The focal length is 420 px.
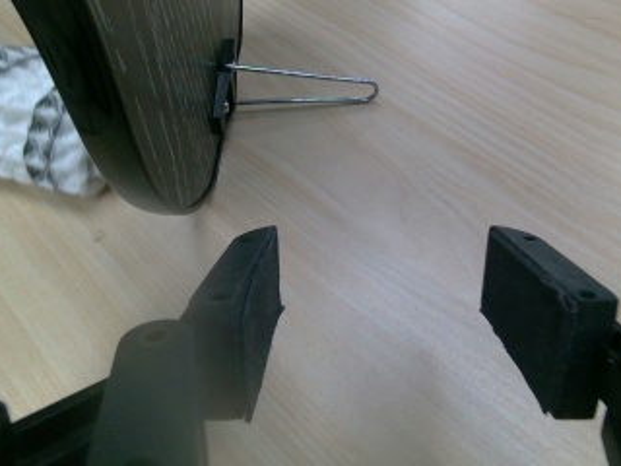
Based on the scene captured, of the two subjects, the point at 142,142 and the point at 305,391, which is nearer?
the point at 142,142

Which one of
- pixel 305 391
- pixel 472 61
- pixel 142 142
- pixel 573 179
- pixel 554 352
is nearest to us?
pixel 554 352

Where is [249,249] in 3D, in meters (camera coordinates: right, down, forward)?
(-0.013, 0.004, 0.092)

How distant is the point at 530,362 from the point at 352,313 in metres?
0.08

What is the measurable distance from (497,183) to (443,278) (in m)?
0.05

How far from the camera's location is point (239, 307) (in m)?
0.07

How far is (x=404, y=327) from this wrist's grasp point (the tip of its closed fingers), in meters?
0.06

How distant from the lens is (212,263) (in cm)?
17.7

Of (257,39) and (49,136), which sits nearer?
(49,136)

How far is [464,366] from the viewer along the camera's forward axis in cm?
14.6

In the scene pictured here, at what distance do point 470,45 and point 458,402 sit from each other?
0.595 feet

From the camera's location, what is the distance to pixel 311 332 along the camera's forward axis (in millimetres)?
159

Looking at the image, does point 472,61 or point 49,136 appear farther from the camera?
point 472,61

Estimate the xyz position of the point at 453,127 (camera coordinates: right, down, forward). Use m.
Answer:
(0.068, -0.051, 0.196)

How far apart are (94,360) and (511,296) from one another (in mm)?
149

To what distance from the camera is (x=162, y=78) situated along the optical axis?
118mm

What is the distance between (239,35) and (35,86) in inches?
3.93

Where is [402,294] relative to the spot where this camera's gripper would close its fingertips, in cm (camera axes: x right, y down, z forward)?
(1.8, 1.7, 5.0)

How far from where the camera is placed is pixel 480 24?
8.92 inches

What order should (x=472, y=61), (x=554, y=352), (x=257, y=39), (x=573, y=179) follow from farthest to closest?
(x=257, y=39) > (x=472, y=61) > (x=573, y=179) > (x=554, y=352)

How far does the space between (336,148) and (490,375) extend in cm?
11.7

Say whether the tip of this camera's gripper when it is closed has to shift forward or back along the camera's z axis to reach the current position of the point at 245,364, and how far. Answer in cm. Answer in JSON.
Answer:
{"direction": "back", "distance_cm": 3.8}

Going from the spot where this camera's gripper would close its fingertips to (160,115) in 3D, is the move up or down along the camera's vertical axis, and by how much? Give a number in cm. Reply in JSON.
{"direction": "up", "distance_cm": 3.8}

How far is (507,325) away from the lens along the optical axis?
9.1 centimetres

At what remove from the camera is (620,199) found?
0.17 m

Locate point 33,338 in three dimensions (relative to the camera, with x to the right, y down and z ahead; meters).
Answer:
(-0.106, 0.041, 0.170)

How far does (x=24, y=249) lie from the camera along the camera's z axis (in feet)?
0.63
